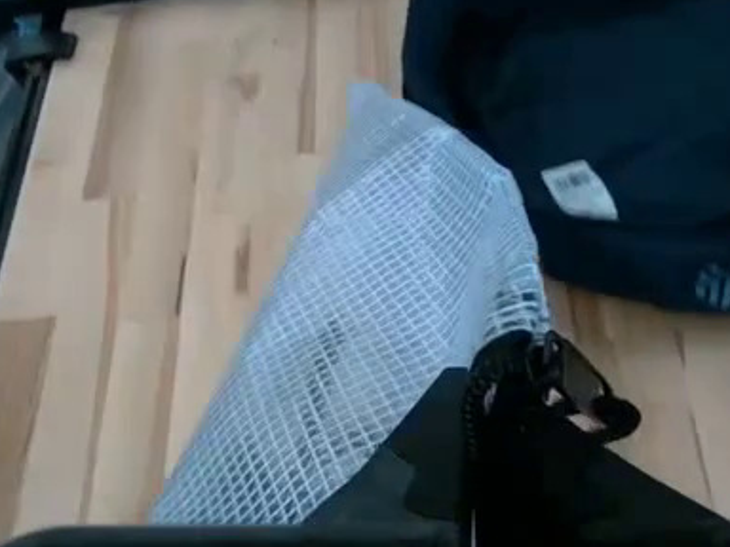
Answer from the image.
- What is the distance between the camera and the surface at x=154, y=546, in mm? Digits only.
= 35
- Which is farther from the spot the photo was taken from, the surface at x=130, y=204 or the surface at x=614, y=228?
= surface at x=130, y=204
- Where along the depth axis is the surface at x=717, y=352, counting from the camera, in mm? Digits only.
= 339
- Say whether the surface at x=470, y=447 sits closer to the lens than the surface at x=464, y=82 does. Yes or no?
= yes
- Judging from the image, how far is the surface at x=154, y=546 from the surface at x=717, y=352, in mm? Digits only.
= 374
